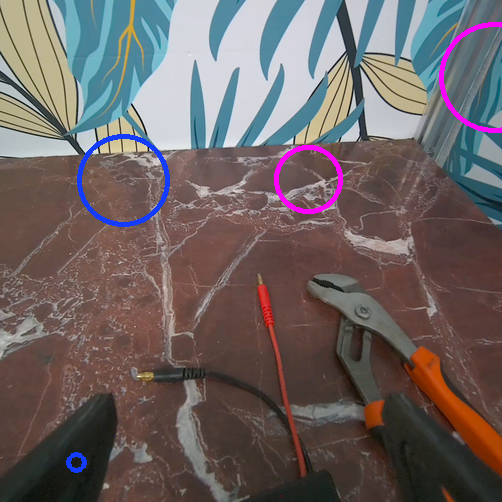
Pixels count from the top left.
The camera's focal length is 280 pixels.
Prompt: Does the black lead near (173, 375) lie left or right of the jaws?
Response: left

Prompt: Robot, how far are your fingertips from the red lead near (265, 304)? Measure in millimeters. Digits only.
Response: 132

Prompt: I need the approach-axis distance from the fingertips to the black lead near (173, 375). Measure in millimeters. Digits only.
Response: 72

